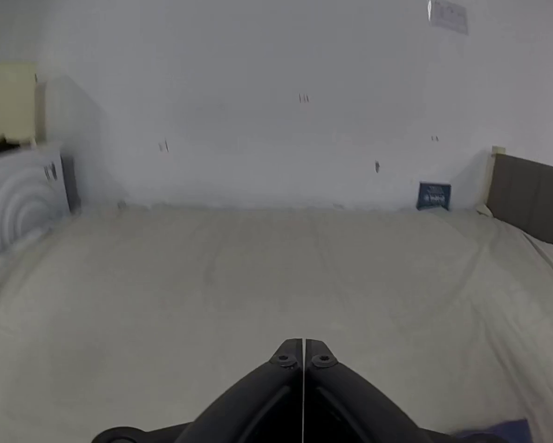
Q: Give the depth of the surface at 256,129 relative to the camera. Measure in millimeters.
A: 1098 millimeters
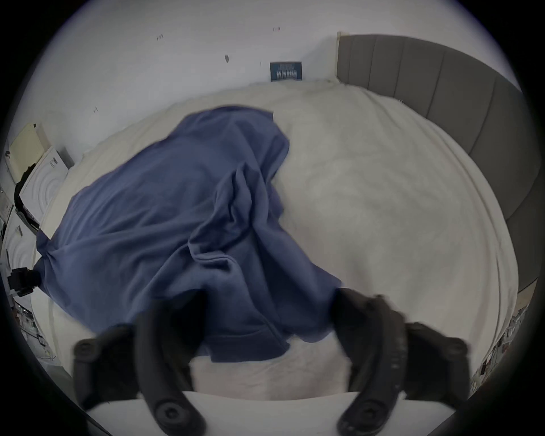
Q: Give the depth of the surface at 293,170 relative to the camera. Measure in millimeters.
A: 181 millimeters
